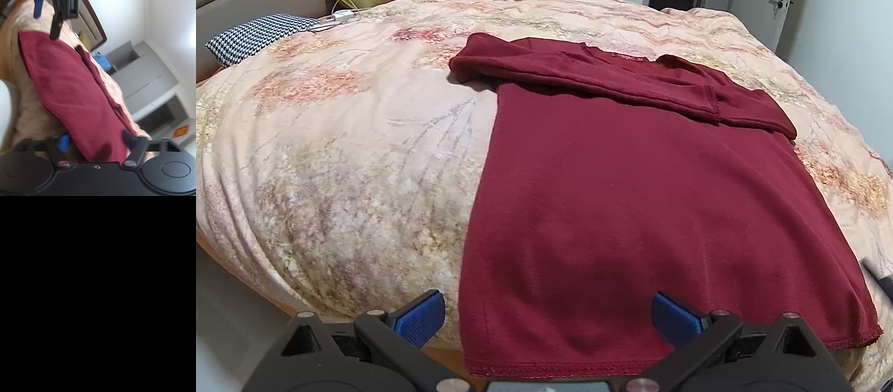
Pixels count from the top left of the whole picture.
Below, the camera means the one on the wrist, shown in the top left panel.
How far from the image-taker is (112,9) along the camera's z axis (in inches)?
72.82

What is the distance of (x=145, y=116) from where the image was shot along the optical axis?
2.916m

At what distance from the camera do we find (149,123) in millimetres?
4197

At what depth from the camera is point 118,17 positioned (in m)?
2.108

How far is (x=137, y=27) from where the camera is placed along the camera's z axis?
2.623 m

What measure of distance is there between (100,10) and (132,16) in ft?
3.178

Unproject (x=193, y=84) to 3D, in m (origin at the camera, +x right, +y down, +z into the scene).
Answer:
(2.618, -0.428, 2.244)

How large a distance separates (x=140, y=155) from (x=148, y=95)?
3.178 m

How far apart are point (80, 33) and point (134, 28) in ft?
5.761

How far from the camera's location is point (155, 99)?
2.855 meters

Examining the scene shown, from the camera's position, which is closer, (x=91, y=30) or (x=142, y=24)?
(x=91, y=30)

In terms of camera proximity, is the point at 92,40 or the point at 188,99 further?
the point at 188,99

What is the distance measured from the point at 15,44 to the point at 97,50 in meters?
2.848

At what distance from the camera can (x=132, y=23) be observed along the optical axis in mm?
2417

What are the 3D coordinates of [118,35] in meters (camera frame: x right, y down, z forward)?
(0.540, -1.673, 2.639)

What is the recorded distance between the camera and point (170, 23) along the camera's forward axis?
187.5 centimetres
